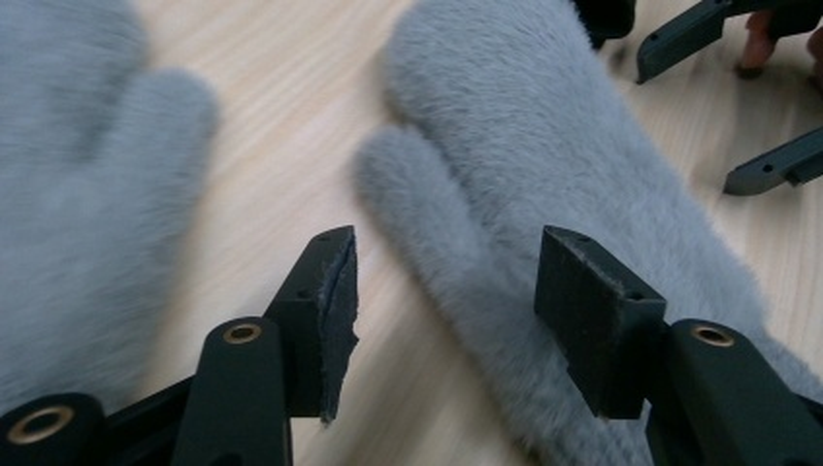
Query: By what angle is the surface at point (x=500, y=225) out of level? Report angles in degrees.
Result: Roughly 26 degrees
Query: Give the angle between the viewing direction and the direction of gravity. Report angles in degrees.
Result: Roughly 30 degrees
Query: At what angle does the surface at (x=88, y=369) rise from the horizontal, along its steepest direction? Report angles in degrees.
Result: Roughly 57 degrees
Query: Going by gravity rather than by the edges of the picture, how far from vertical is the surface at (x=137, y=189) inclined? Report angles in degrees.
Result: Roughly 62 degrees
